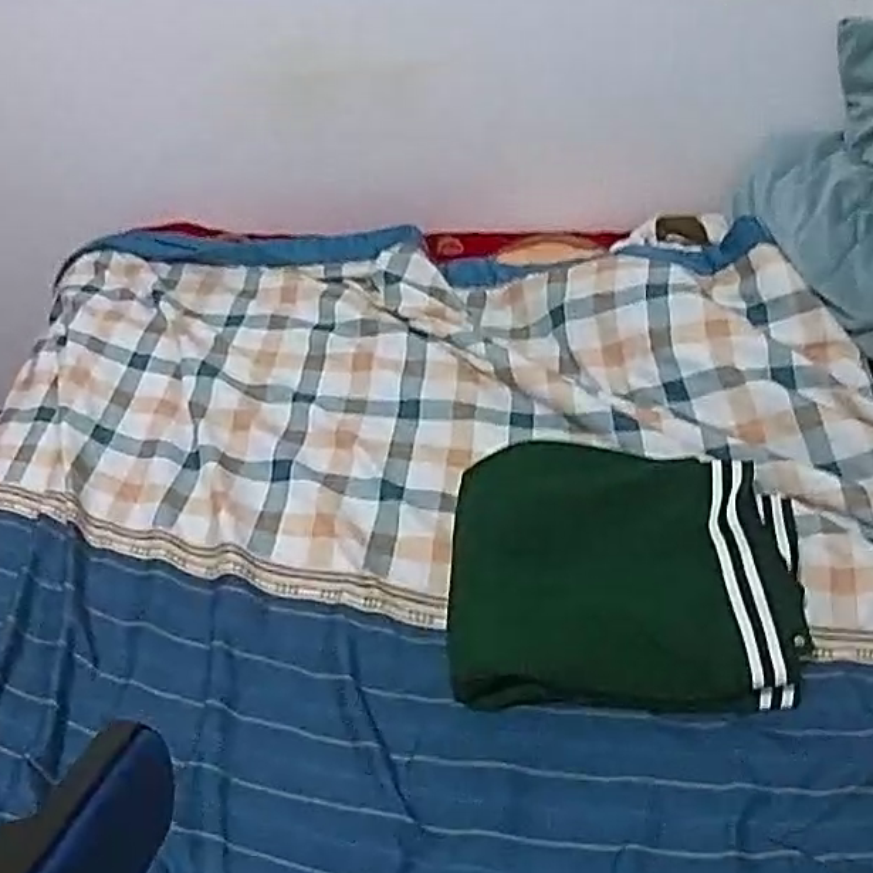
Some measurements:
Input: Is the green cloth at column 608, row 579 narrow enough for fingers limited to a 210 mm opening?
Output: no
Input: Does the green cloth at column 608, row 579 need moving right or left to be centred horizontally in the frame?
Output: left
